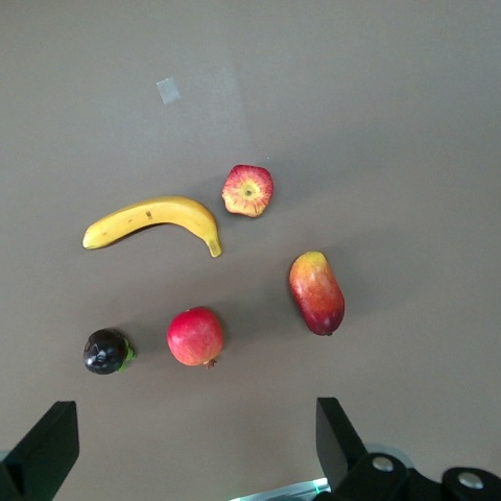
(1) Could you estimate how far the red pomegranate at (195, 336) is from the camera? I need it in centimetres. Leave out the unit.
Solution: 53.7
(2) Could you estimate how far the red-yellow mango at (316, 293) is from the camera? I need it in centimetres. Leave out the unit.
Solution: 54.2
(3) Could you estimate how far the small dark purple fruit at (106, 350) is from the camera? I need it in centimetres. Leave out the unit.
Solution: 55.1
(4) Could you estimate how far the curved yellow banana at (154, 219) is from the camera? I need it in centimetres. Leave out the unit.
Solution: 54.7
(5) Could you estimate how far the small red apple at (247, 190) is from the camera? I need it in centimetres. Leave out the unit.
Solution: 50.6
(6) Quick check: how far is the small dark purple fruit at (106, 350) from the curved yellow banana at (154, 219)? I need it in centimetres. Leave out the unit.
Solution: 19.0
